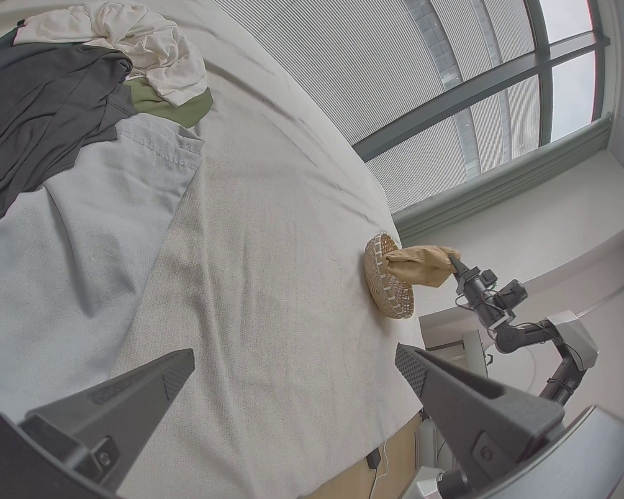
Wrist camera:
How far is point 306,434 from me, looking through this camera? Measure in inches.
10.5 in.
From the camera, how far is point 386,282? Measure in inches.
21.7 in.
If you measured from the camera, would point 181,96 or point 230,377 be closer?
Point 230,377.
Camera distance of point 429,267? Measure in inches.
21.9 in.
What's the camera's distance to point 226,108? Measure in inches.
14.7 in.
